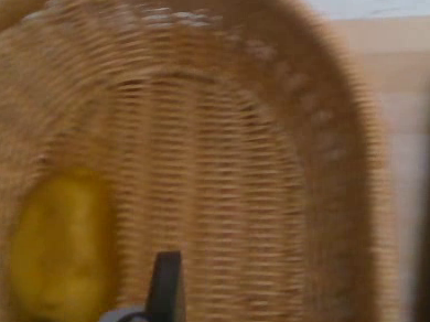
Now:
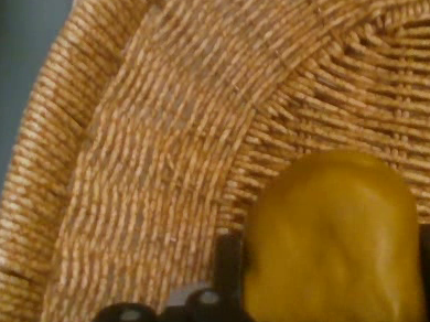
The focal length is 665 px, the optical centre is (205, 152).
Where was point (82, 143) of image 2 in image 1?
out of view
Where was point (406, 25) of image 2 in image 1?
[121, 84]
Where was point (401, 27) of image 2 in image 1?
[119, 84]
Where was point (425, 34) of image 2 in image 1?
[131, 89]
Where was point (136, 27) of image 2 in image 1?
out of view
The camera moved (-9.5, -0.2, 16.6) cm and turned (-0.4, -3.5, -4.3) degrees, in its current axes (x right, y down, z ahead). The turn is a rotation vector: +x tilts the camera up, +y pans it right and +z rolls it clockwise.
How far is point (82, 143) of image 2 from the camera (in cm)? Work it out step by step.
Same point in image 1: out of view, so can't triangulate
Depth by eye: about 21.6 cm
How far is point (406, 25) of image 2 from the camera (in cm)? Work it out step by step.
Same point in image 1: (121, 84)
Lens distortion: small
With the camera's turn undone = (121, 84) rotated by (0.4, 3.5, 4.3) degrees = (167, 75)
Disparity in x = 167 - 406 = -239 px
Pixels from centre = 167 - 205 = -38 px
Depth = (focal length * move right - pixels from centre * move ahead) / disparity = (665 * (-9.5) - (-38) * 16.6) / (-239) = (-6317.5 - (-630.8)) / (-239) = -5686.7 / (-239) = 23.8 cm
